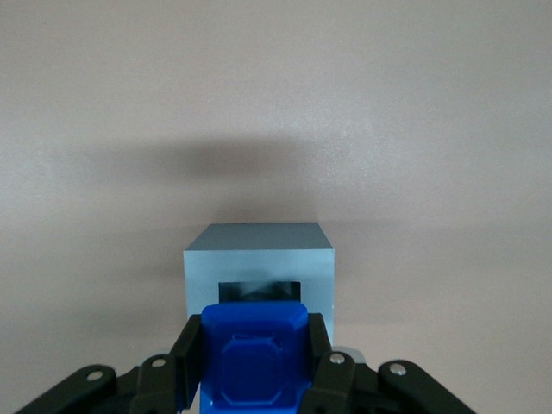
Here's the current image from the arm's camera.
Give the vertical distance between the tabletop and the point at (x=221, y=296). 7.7 centimeters
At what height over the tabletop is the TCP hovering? 12.7 centimeters
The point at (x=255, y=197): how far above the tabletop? 0.0 centimeters
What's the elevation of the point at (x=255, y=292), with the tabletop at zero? 7.4 centimeters
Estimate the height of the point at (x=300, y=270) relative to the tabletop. 7.9 centimeters
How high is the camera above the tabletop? 27.2 centimeters
